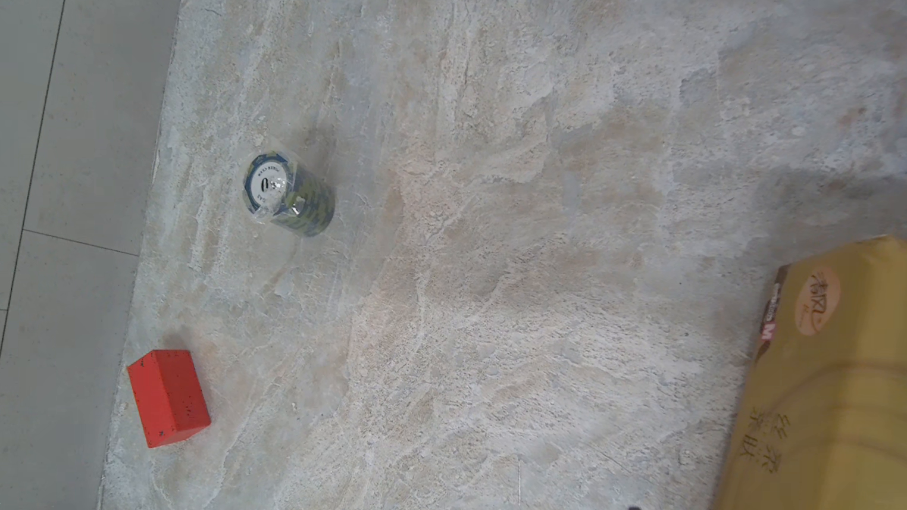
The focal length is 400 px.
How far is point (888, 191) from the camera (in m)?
0.190
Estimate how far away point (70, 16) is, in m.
0.310
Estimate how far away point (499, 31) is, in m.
0.253
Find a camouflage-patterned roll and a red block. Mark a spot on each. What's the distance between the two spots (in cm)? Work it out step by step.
Camouflage-patterned roll: pixel (291, 198), depth ~ 23.4 cm
Red block: pixel (164, 379), depth ~ 27.4 cm
Offset across the image ~ 14.7 cm
Depth offset = 27.4 - 23.4 = 4.0 cm
Total distance = sqrt(offset across the image**2 + depth offset**2) = sqrt(14.7**2 + 4.0**2) = 15.2 cm
